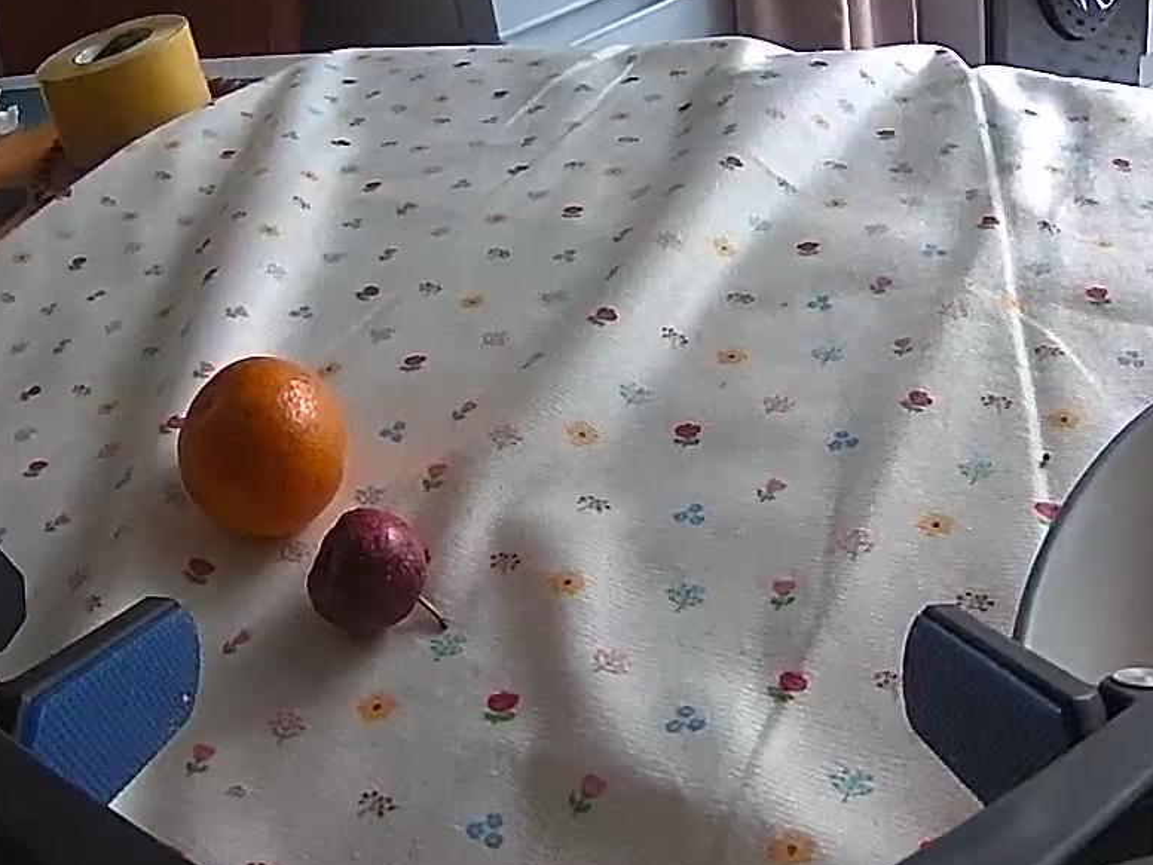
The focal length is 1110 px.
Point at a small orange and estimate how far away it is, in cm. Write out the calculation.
Position in the image: (262, 445)
Edge pixels: (224, 527), (303, 369)
Apparent size = sqrt((303 - 224)^2 + (527 - 369)^2) = 177 px
Actual size: about 4.2 cm
Depth = focal length * actual size / apparent size = 1110 * 4.2 / 177 = 26.3 cm
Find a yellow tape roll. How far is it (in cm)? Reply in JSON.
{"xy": [122, 83], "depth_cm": 47.5}
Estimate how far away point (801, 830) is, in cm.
17.2
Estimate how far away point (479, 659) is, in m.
0.219
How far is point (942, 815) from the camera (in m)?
0.170
